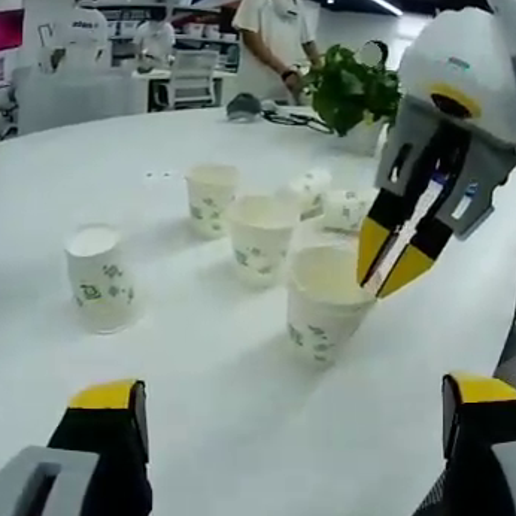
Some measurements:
From where the picture was taken, the potted plant at (355,94) is about 75 cm away.
Seen from the camera, the white paper cup at (330,303) lies at a depth of 22 cm.
A grasp on the white paper cup at (330,303) requires a jaw opening of about 6 cm.
